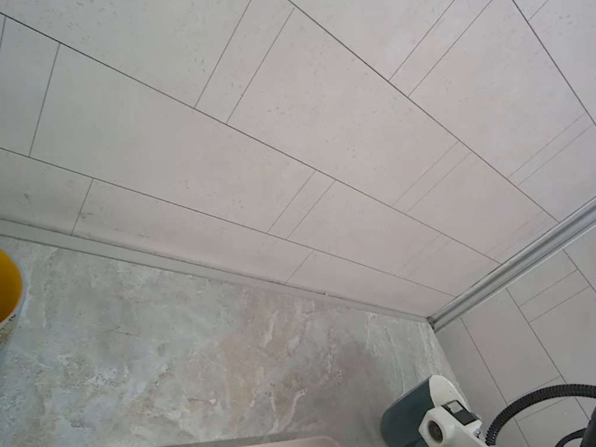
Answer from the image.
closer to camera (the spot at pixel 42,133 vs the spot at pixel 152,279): spot at pixel 42,133
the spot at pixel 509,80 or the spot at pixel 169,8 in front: spot at pixel 169,8
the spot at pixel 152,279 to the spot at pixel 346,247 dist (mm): 319
